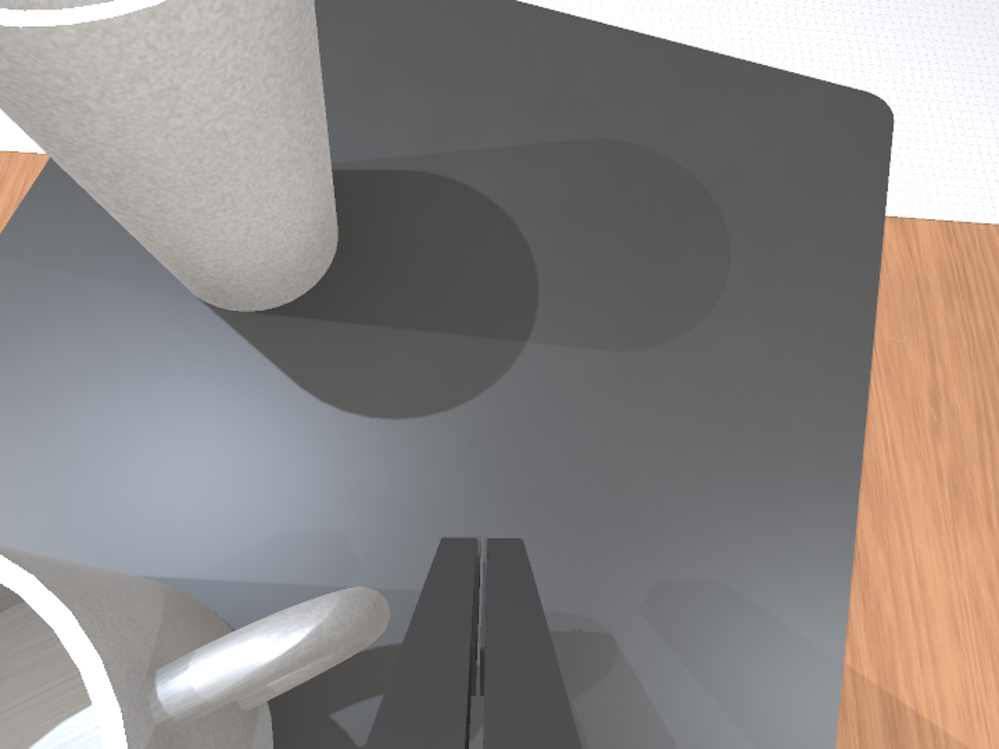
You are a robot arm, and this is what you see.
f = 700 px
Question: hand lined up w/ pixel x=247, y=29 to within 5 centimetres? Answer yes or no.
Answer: No

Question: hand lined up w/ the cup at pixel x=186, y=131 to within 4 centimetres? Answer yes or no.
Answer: No

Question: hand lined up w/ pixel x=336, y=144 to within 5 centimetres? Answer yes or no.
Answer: No

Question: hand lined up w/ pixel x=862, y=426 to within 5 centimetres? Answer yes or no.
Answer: No

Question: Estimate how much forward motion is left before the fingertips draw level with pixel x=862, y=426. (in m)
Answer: 0.073 metres

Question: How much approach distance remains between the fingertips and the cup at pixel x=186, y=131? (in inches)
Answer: 0.7 inches

